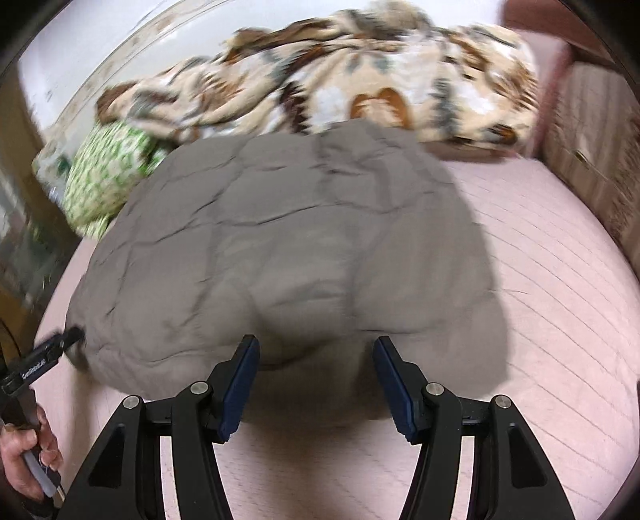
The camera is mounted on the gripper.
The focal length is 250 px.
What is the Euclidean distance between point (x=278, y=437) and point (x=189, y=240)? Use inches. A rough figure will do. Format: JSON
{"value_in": 7}

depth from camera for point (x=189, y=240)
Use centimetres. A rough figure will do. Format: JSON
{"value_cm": 17}

